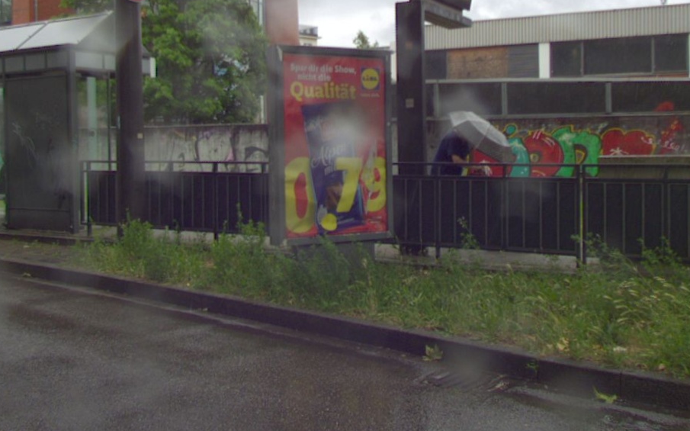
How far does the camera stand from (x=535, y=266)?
24.8 ft

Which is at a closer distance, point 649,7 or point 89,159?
point 89,159

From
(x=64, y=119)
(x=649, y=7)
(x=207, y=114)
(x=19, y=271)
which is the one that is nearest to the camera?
(x=19, y=271)

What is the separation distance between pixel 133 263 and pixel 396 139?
3.17 meters

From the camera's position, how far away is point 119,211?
386 inches

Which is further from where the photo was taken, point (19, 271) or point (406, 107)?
point (19, 271)

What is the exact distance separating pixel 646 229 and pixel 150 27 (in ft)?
90.3

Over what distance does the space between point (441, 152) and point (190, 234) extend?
306cm

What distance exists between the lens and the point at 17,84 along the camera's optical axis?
1062cm

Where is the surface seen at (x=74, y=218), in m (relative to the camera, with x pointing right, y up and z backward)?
(-3.78, -0.05, -10.43)

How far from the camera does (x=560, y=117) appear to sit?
16.7 metres

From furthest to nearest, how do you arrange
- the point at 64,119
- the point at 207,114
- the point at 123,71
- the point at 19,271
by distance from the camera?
the point at 207,114 → the point at 123,71 → the point at 64,119 → the point at 19,271

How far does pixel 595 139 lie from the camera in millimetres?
16637

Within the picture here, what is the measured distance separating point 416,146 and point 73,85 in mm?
5094

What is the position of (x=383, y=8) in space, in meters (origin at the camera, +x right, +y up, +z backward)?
(0.38, 2.01, -7.47)

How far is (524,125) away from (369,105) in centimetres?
1018

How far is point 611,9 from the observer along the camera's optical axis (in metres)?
22.2

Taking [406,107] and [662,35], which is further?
[662,35]

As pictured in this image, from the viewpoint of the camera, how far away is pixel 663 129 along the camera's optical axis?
16.3 meters

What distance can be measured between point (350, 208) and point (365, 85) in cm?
121

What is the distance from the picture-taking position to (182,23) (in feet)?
100

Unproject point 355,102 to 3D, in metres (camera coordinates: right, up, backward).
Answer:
(0.09, 1.07, -7.41)

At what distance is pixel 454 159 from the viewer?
8.69 meters
